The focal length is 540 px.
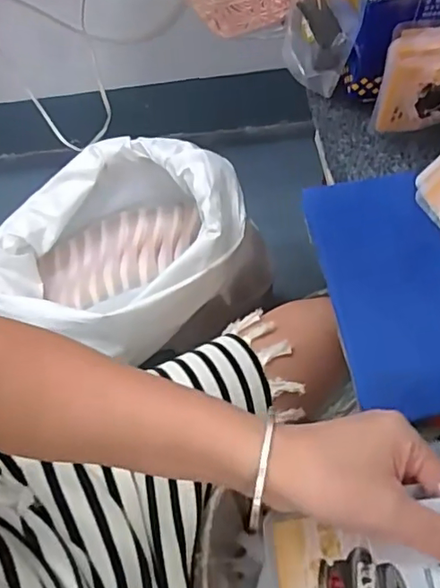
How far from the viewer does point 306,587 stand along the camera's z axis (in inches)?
13.74

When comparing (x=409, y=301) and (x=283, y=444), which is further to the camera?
(x=409, y=301)

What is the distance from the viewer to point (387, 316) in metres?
0.43

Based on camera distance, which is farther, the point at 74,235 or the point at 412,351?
the point at 74,235

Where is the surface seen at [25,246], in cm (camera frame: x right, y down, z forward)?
(-31.1, -8.4, 86.8)

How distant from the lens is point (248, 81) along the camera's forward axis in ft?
3.98

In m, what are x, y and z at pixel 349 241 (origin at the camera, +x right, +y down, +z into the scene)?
(0.108, -0.048, 0.453)

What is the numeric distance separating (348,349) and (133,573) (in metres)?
0.24

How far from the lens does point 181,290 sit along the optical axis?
2.283 feet

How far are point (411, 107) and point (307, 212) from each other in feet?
0.46

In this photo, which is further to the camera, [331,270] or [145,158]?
[145,158]

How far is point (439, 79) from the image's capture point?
42.6 cm

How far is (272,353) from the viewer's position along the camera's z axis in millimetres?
555

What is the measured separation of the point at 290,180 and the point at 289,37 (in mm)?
822

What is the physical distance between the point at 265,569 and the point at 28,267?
55.0cm

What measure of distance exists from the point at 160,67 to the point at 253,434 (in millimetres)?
1047

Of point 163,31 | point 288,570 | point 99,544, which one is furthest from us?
point 163,31

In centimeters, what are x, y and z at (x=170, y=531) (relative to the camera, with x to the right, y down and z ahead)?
(-4.0, 18.3, 49.6)

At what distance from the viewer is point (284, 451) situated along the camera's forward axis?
321 millimetres

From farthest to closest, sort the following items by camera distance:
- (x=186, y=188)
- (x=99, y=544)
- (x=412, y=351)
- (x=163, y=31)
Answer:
(x=163, y=31), (x=186, y=188), (x=99, y=544), (x=412, y=351)

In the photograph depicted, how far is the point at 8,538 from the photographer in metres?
0.39

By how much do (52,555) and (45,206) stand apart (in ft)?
1.86

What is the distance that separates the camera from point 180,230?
929 millimetres
